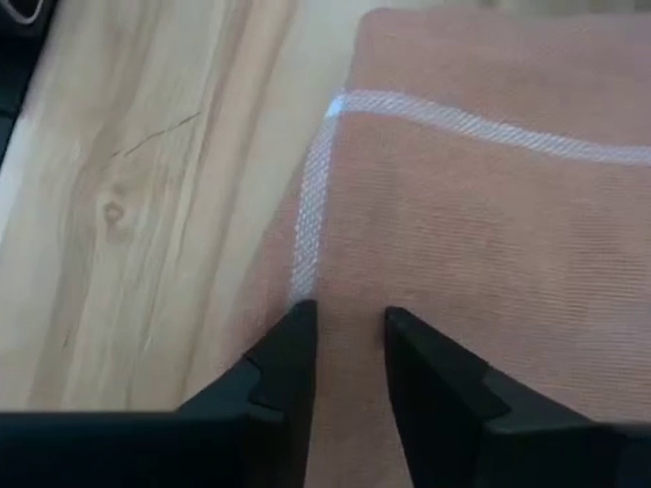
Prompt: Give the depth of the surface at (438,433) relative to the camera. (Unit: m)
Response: 0.073 m from the camera.

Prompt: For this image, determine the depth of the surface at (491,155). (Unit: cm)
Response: 12.2 cm from the camera.

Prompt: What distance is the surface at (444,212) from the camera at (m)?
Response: Its depth is about 0.115 m.

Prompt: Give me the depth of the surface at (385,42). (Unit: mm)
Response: Maybe 128 mm.

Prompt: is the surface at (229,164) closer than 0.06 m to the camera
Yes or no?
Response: No

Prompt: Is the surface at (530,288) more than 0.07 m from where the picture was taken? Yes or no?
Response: Yes

